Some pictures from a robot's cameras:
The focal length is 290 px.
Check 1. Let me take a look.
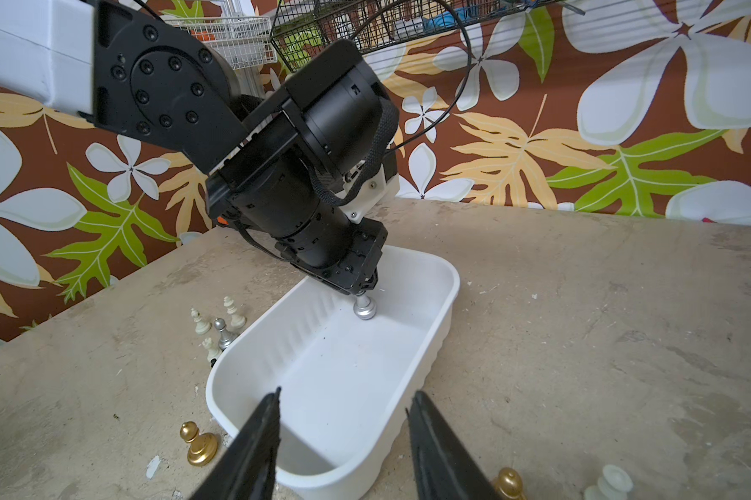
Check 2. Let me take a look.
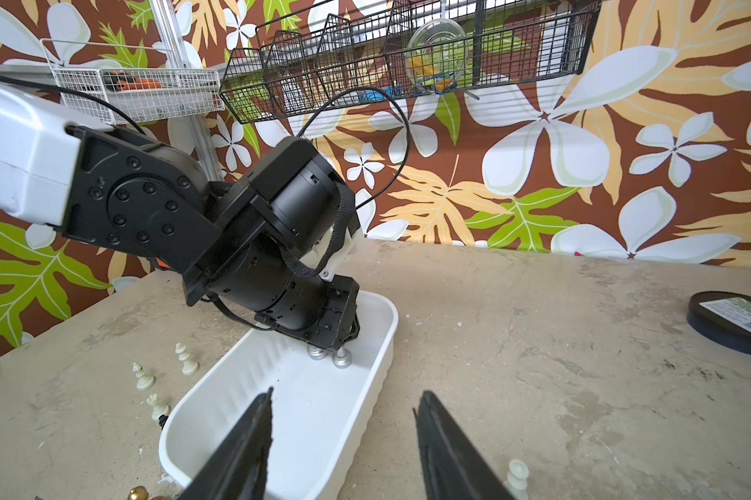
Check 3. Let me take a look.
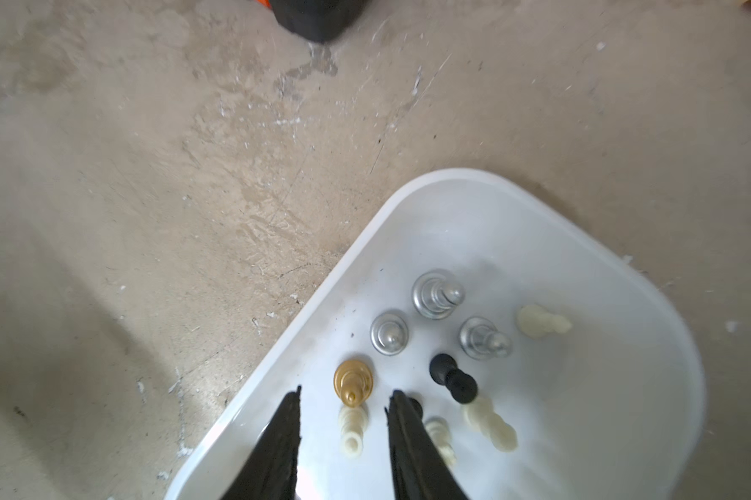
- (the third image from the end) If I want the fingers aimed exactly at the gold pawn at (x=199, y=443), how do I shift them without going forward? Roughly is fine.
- left: 5 inches; down: 7 inches
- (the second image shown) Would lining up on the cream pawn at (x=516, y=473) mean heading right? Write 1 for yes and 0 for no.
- 1
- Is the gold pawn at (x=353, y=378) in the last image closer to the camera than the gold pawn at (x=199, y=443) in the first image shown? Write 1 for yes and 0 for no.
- 1
